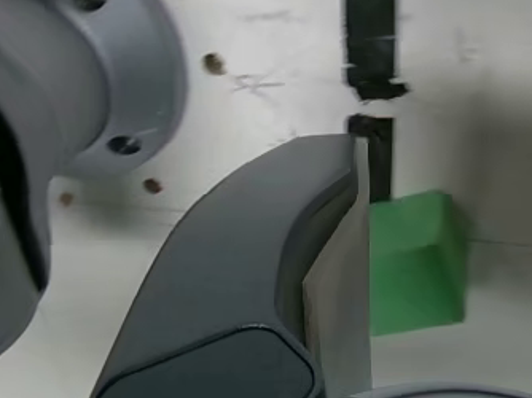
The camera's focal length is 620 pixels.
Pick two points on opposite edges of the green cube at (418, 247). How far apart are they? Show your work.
Actual size ≈ 5.5 cm
Edge pixels: (418, 195), (418, 328)
Size in the image = 328 - 195 = 133 px
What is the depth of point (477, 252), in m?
0.281
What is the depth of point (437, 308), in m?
0.249
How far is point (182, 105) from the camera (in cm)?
26.0
